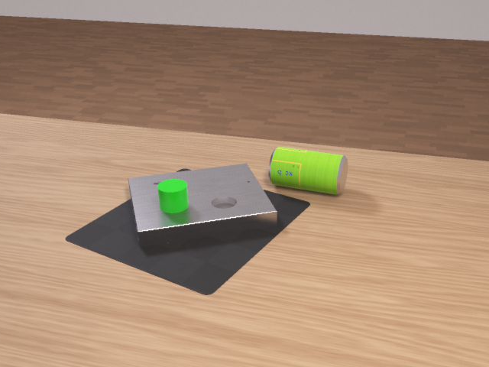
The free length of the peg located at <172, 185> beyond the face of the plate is 3 centimetres.
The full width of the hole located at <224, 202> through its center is 4 centimetres.
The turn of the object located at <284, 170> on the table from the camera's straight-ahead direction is 68°.
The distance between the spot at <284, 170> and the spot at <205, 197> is 14 centimetres.
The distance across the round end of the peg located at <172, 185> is 4 centimetres.
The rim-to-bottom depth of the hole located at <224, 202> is 1 centimetre.
